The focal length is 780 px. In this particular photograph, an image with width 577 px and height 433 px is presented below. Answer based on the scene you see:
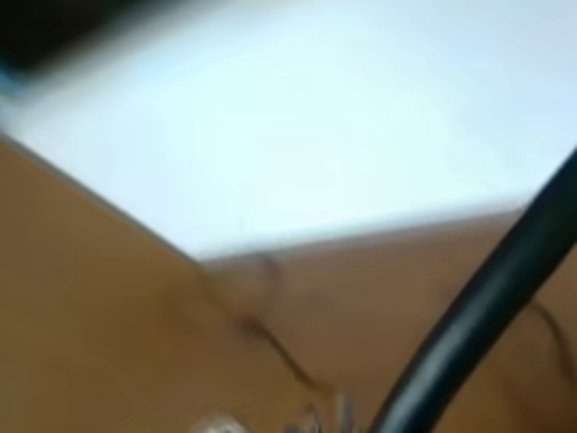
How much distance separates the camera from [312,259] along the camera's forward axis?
1.061 metres

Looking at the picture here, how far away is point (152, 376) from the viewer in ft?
3.900

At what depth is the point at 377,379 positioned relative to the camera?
2.827 ft

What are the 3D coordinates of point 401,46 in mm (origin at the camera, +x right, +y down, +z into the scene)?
(102, -153, 696)

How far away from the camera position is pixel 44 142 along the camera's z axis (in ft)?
3.597

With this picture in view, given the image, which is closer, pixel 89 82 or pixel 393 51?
pixel 393 51

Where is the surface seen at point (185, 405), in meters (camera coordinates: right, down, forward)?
(-0.141, 0.263, 1.089)

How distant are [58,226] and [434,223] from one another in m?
0.544

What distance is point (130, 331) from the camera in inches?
46.74

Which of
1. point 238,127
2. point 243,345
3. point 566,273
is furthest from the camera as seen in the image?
point 243,345

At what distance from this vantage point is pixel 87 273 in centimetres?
115.4

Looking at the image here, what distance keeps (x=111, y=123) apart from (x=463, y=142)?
450mm

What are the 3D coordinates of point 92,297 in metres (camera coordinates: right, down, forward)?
(-0.286, 0.119, 1.154)

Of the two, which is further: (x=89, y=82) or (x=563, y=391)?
(x=89, y=82)

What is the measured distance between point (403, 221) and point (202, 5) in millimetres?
364

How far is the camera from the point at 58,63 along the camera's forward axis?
39.93 inches

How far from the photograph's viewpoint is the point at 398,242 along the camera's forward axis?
3.136 ft

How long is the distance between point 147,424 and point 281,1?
0.686 metres

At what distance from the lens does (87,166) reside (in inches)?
44.05

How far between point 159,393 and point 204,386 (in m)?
0.105

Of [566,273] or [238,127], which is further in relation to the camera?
[238,127]

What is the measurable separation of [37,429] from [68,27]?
53.7 cm

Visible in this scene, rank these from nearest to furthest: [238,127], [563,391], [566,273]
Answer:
1. [563,391]
2. [566,273]
3. [238,127]
